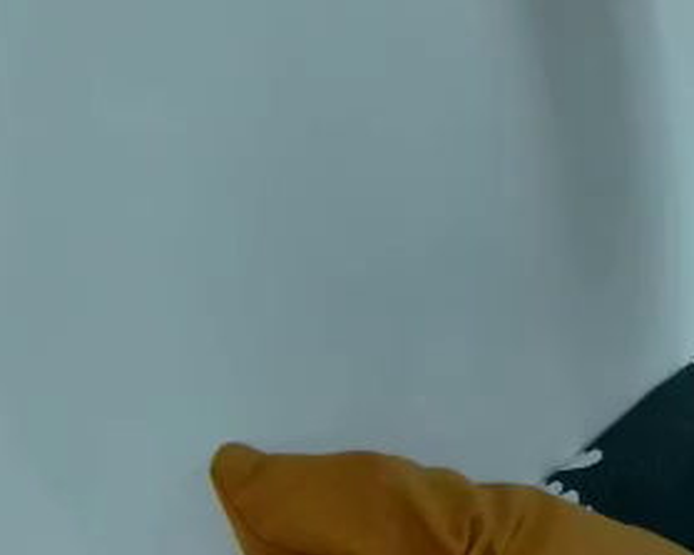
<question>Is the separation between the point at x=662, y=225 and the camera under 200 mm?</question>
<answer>no</answer>
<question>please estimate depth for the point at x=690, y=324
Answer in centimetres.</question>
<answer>approximately 41.3 cm</answer>
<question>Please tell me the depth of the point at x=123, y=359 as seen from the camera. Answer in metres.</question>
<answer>approximately 0.121 m</answer>
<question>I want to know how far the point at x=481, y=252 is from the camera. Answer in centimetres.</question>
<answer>approximately 19.5 cm</answer>
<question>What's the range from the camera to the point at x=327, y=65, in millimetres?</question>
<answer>approximately 152 mm</answer>
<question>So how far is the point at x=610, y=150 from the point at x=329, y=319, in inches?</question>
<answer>approximately 10.4 in</answer>
